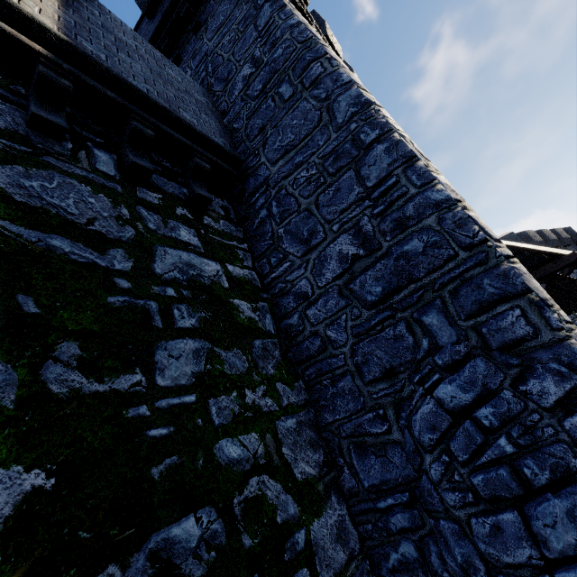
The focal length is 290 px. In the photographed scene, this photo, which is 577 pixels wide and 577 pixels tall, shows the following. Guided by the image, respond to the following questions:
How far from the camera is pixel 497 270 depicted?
302 cm

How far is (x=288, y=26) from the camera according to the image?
5652mm

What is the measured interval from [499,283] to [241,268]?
3.38 meters

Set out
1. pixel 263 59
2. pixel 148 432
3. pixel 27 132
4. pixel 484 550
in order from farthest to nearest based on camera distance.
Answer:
1. pixel 263 59
2. pixel 27 132
3. pixel 484 550
4. pixel 148 432

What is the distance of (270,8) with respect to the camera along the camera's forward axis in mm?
6070

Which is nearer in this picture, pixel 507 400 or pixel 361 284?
pixel 507 400

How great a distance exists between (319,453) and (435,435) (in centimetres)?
143

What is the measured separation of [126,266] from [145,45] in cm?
518

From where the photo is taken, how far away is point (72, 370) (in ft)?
7.06

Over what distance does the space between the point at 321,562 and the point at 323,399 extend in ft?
5.27

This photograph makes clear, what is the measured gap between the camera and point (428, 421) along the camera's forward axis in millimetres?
2998

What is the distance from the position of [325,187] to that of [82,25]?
164 inches

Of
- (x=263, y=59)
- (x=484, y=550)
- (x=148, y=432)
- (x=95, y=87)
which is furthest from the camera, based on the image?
(x=263, y=59)

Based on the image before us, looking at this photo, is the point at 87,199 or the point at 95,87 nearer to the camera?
the point at 87,199

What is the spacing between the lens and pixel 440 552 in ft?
9.46

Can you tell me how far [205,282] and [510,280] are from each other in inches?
137

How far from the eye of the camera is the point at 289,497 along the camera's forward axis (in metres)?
2.94

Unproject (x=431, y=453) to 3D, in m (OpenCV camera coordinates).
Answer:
(1.46, 1.69, 2.95)

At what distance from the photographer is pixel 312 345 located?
13.6ft

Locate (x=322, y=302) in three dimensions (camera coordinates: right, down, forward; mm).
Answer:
(489, 202, 4172)

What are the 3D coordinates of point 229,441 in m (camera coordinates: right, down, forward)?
(-0.57, 1.47, 2.78)

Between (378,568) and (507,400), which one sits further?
(378,568)

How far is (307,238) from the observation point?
4.51m
